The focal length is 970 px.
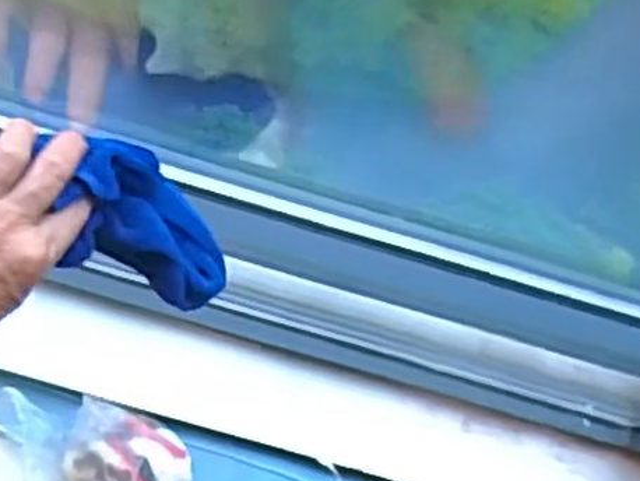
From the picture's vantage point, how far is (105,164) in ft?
1.765

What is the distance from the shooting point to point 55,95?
532mm

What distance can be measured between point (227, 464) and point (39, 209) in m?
0.707

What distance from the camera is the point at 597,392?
1.216 m

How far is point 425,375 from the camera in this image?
1.241 meters

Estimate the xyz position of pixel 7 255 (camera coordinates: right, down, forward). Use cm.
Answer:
(-16.3, 0.8, 49.5)

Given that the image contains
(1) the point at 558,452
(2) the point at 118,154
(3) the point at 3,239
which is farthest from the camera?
(1) the point at 558,452

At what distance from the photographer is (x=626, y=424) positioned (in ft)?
3.896

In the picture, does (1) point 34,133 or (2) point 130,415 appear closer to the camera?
(1) point 34,133

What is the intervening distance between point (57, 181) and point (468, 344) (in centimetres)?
81.1

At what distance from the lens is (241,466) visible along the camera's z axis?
115.3cm

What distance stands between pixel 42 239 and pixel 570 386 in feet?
2.843

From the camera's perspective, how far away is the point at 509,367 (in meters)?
1.227

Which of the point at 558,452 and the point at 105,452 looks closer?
the point at 105,452

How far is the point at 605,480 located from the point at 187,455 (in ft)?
1.685

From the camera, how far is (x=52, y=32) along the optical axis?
1.690ft

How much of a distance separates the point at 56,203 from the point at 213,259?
107mm

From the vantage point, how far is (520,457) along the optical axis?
4.009 feet

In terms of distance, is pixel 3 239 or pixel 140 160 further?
pixel 140 160

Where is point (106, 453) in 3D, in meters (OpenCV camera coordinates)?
(-0.245, 0.245, 1.095)

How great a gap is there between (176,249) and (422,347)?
2.377ft

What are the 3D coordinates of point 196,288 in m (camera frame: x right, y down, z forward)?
(-0.073, 0.028, 0.568)

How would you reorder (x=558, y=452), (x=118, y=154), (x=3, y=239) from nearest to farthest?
(x=3, y=239), (x=118, y=154), (x=558, y=452)
